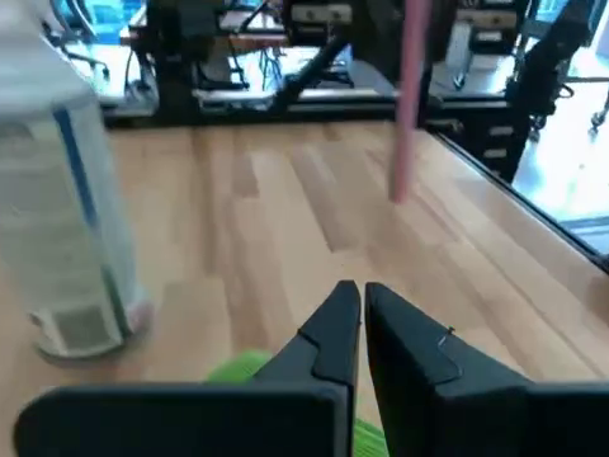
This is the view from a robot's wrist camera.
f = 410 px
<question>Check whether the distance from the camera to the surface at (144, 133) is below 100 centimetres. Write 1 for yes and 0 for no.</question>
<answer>1</answer>
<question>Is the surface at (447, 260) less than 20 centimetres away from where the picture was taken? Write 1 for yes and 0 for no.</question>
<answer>0</answer>
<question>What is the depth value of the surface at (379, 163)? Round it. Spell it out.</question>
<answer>Fifty-two centimetres</answer>
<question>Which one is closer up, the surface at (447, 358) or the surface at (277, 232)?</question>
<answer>The surface at (447, 358)</answer>
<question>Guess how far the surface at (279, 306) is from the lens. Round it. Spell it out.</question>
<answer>Thirty centimetres</answer>
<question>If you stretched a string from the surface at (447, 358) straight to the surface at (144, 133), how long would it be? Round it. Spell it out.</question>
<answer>Fifty-nine centimetres</answer>
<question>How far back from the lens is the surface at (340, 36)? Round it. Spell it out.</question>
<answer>Thirty-three centimetres</answer>
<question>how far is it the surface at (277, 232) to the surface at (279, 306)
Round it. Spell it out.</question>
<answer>Ten centimetres</answer>
